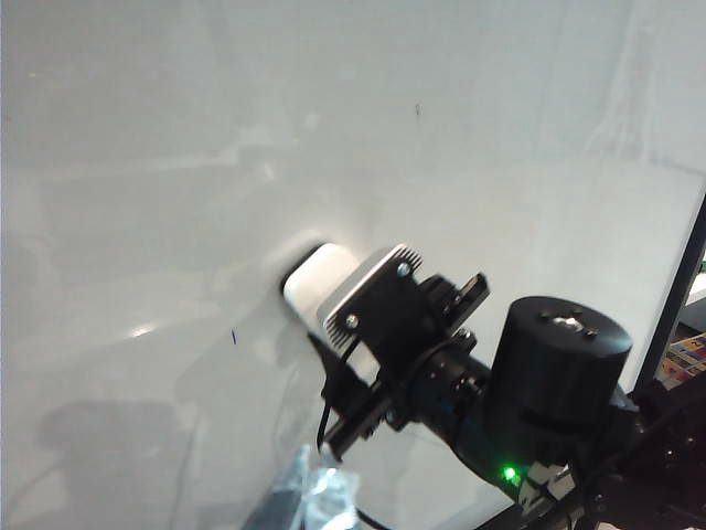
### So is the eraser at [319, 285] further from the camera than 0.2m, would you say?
yes

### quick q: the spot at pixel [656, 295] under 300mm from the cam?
no

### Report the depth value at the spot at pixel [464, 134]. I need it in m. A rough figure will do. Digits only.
0.42

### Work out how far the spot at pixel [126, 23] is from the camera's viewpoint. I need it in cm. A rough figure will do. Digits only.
27

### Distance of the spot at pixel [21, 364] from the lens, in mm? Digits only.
308

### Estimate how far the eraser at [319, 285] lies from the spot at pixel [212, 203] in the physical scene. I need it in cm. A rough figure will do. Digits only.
10

